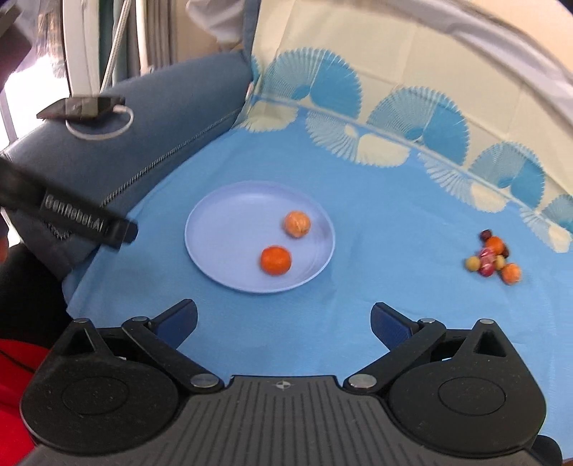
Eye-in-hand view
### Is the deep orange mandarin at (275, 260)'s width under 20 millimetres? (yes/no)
no

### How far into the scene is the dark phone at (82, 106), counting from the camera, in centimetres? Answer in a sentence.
From where the picture was taken, the dark phone at (82, 106) is about 28.0 centimetres away.

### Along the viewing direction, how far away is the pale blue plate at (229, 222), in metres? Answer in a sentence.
The pale blue plate at (229, 222) sits 0.378 metres from the camera.

